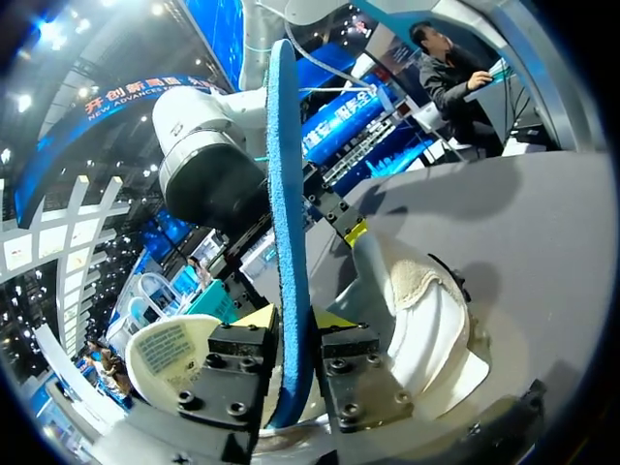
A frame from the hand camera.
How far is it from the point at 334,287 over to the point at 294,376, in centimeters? around 27.4cm
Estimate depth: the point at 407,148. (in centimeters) around 201.4cm
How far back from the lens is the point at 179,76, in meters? around 2.954m
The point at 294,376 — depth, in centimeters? around 7.2cm
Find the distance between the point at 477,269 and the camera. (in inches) around 5.3in
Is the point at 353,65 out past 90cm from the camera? yes
